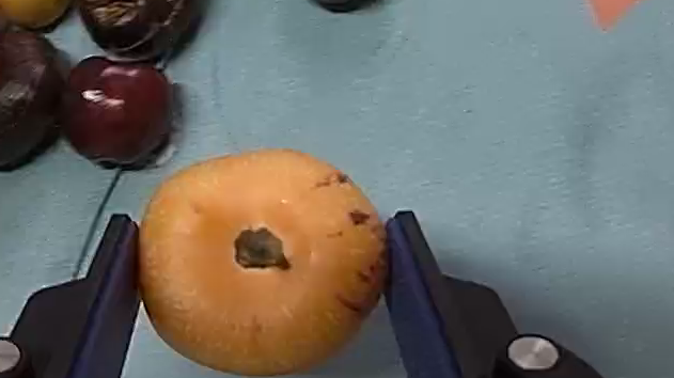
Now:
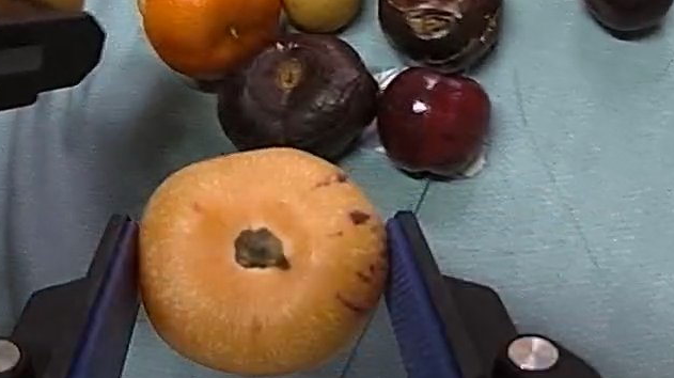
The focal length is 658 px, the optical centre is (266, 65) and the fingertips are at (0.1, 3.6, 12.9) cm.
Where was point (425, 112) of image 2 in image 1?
[94, 101]
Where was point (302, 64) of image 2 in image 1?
out of view
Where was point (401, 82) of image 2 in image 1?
[77, 72]
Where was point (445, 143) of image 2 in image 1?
[114, 131]
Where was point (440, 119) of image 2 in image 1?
[109, 107]
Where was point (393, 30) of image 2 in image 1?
[88, 21]
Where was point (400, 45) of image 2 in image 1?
[94, 35]
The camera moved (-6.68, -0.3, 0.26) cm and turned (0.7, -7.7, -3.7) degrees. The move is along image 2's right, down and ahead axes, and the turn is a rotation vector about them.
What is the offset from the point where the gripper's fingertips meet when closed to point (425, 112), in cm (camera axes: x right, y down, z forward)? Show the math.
In image 1: (94, 101)
Lens distortion: small
Without the rotation = (94, 101) rotated by (-0.7, 7.7, 3.7) degrees = (184, 100)
Disparity in x = 184 - 425 = -241 px
Pixels from centre = 184 - 266 = -82 px
Depth = (focal length * move right - pixels from centre * move ahead) / disparity = (658 * (-6.68) - (-82) * 0.26) / (-241) = (-4395.44 - (-21.32)) / (-241) = -4374.12 / (-241) = 18.1 cm
Right of the camera = (x - centre x) * depth / focal length = (425 - 266) * 18.1 / 658 = 4.4 cm
Down from the camera = (y - centre y) * depth / focal length = (112 - 65) * 18.1 / 658 = 1.3 cm
From the fingertips = (right, down, depth) - fingertips = (4.4, 1.3, 18.1) - (0.1, 3.6, 12.9) = (4.3, -2.3, 5.2) cm
Between the fingers? no
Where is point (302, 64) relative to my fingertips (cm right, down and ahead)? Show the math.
In image 1: out of view, so can't triangulate
Estimated depth ~ 19.7 cm
Right of the camera = (x - centre x) * depth / focal length = (302 - 266) * 19.7 / 658 = 1.1 cm
Down from the camera = (y - centre y) * depth / focal length = (64 - 65) * 19.7 / 658 = 0.0 cm
From the fingertips = (right, down, depth) - fingertips = (1.1, 0.0, 19.7) - (0.1, 3.6, 12.9) = (1.0, -3.6, 6.8) cm
Between the fingers? no
